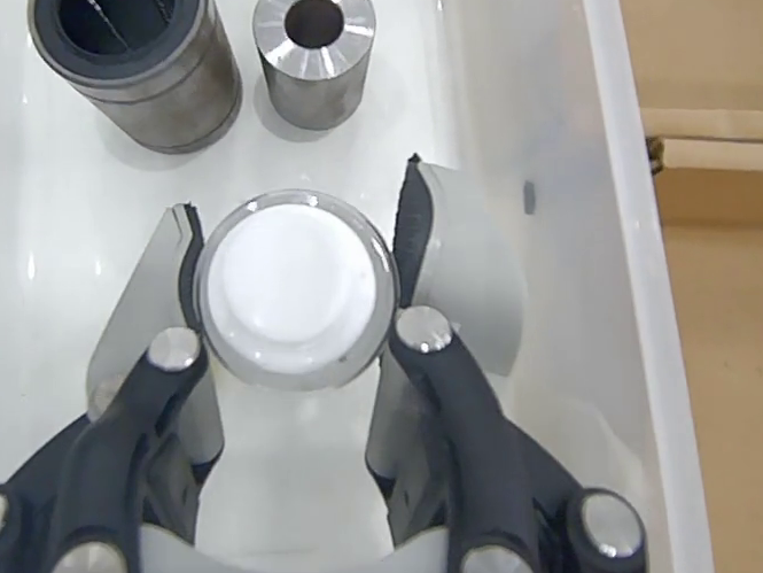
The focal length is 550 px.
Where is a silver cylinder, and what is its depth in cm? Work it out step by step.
Location: (314, 22)
Opposite edges: (255, 36), (368, 58)
Apparent size = sqrt((368 - 255)**2 + (58 - 36)**2) = 115 px
Physical size ~ 3.6 cm
Distance from the camera = focal length * physical size / apparent size = 550 * 3.6 / 115 = 17.2 cm
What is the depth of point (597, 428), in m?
0.124
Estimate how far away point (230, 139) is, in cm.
21.9
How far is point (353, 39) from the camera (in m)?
0.168
